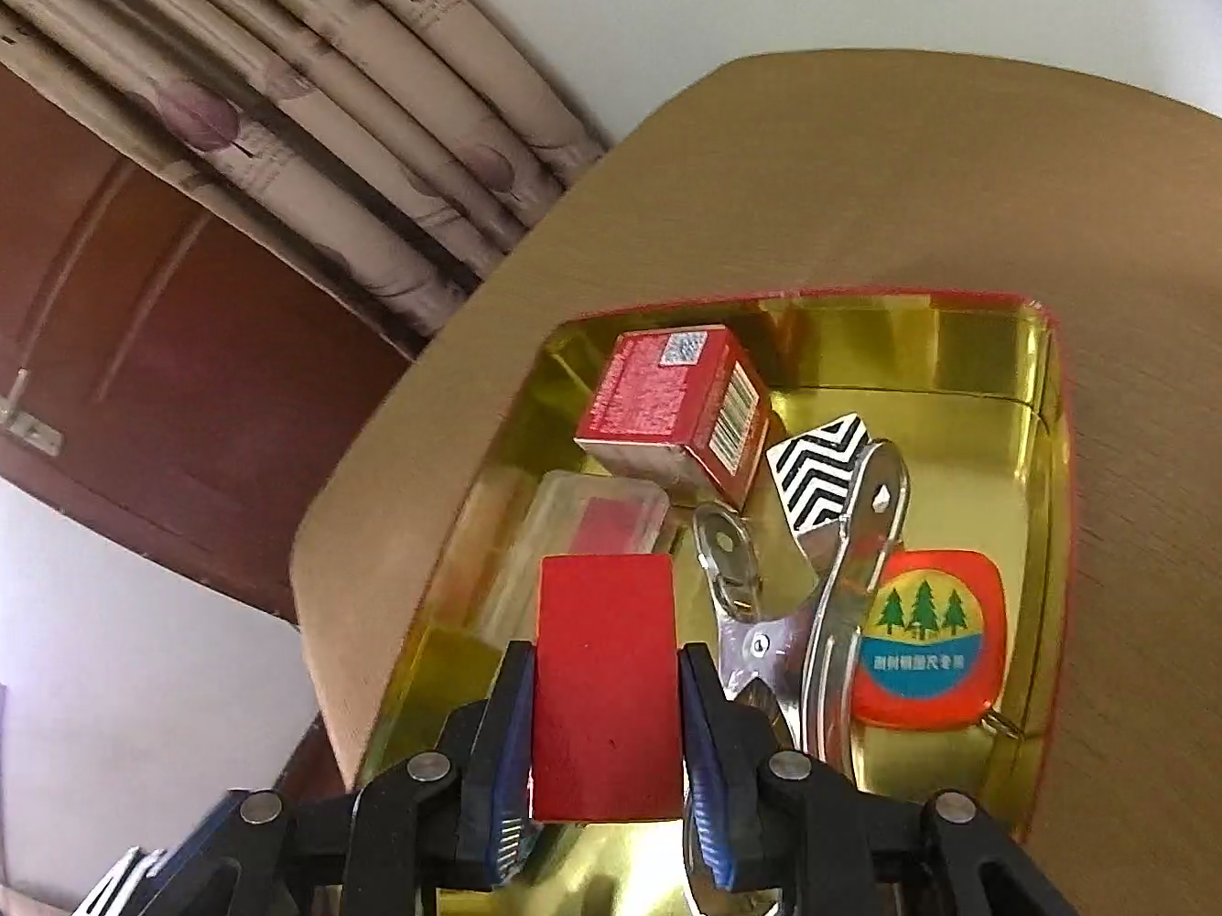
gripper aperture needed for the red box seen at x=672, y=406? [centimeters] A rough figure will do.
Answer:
5 centimeters.
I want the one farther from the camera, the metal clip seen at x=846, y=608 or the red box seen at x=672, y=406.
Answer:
The red box.
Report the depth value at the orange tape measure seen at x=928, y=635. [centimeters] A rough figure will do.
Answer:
11 centimeters.
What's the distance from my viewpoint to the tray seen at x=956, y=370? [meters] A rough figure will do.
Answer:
0.13 meters.
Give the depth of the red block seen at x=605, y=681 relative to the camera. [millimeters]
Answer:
108 millimeters.
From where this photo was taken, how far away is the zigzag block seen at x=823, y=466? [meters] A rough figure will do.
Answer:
0.13 meters.
